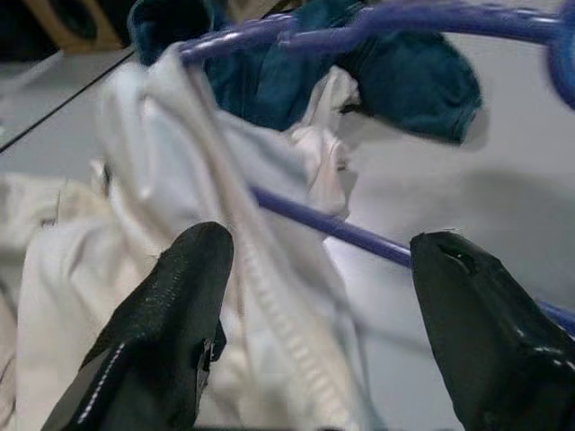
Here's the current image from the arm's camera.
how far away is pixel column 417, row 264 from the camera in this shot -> About 0.095 m from the camera.
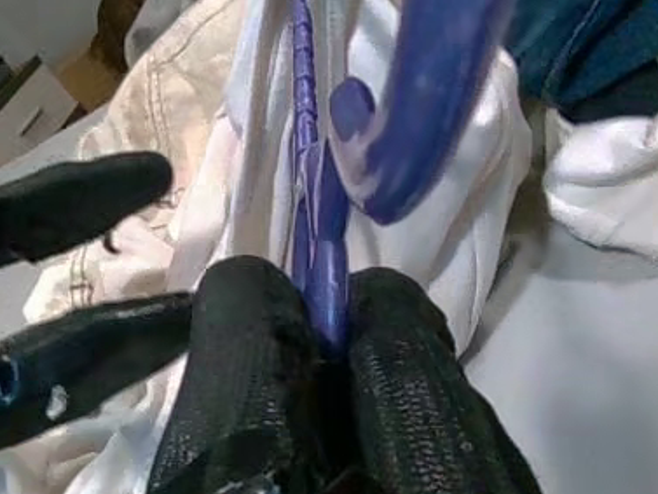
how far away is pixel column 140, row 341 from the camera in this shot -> About 0.167 m from the camera.
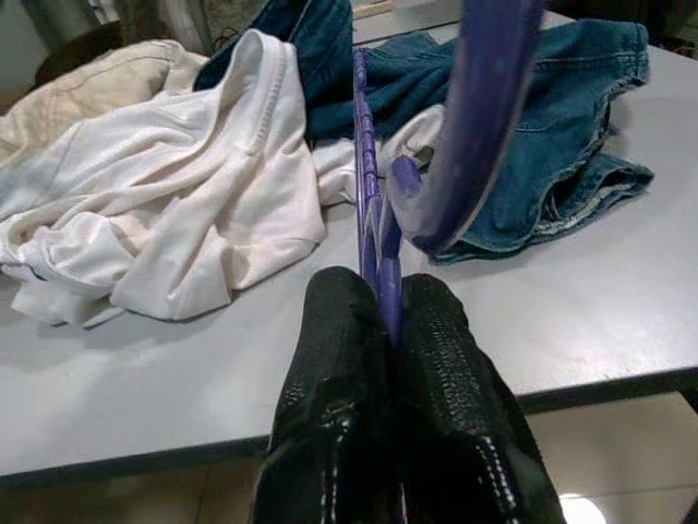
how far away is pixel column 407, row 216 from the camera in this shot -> About 0.061 m from the camera.
